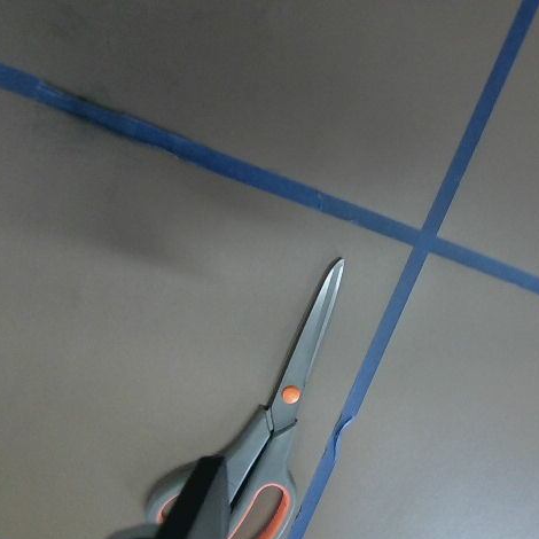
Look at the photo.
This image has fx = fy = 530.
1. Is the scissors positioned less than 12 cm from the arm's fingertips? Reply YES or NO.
NO
